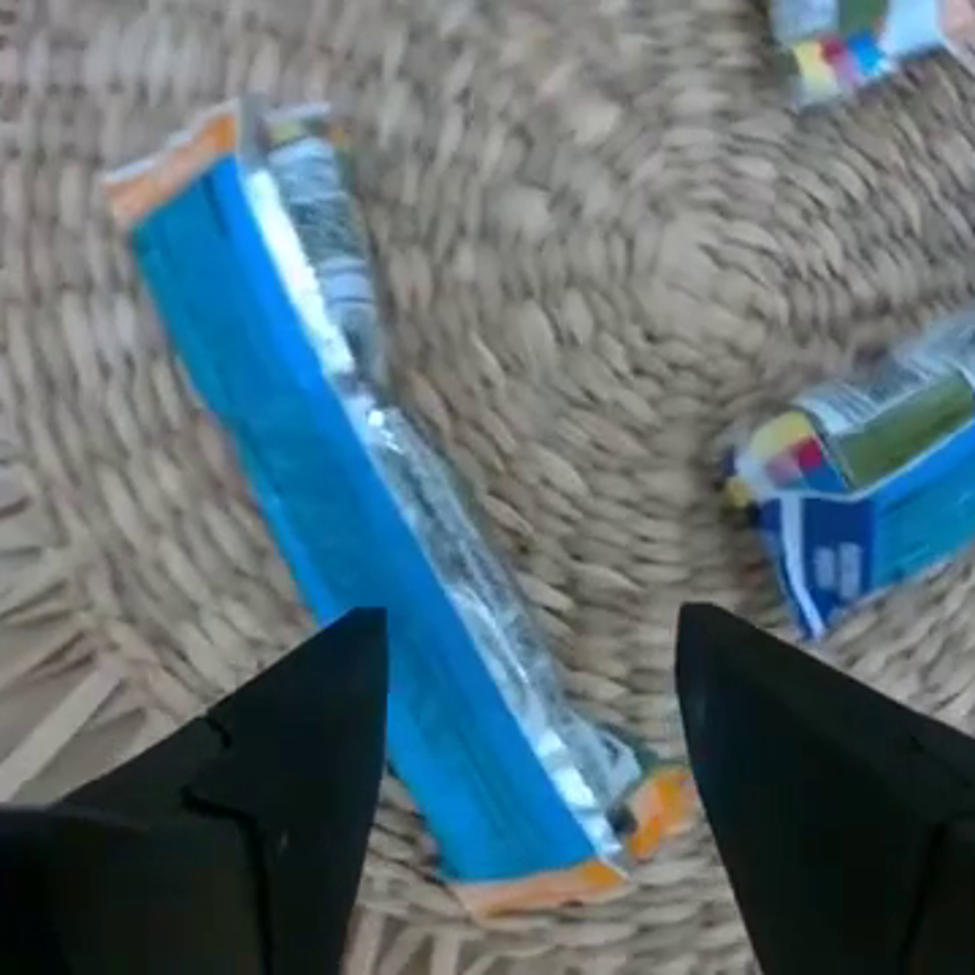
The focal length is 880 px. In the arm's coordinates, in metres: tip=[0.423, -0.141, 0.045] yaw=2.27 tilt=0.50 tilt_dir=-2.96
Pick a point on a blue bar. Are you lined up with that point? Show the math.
Blue bar: at (372, 529)
Spot straight below the gripper: (481, 634)
Error right in the picture: about -0.017 m
Error up in the picture: about 0.016 m
Picture right, in the arm's axes = (cos(yaw), sin(yaw)) = (cos(2.27), sin(2.27)) = (-0.644, 0.765)
Picture up, in the arm's axes = (-sin(yaw), cos(yaw)) = (-0.765, -0.644)
Move = error right * picture right + error up * picture up = -0.017 * (-0.644, 0.765) + 0.016 * (-0.765, -0.644) = (-0.001, -0.023) m
New position = tip + move = (0.423, -0.141) + (-0.001, -0.023) = (0.422, -0.164) m
Length of the move = sqrt((-0.001)^2 + (-0.023)^2) = 0.023 m
Lined up (within 0.02 m)? 0.023 >= 0.02, so no
